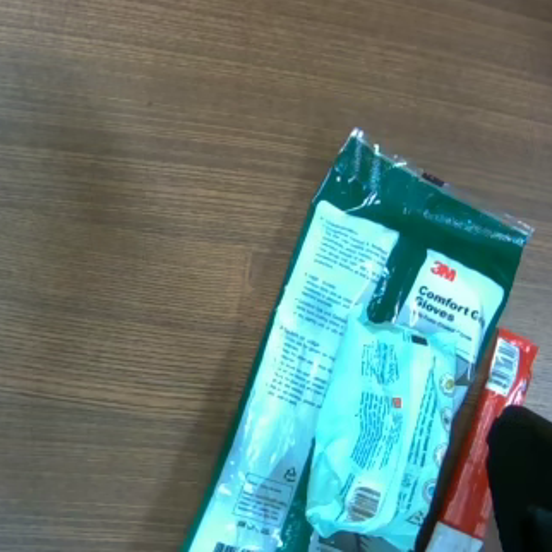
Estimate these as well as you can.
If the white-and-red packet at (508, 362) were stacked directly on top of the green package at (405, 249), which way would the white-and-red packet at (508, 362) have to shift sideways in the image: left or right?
left
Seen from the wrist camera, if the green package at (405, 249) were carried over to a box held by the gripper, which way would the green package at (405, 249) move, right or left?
left
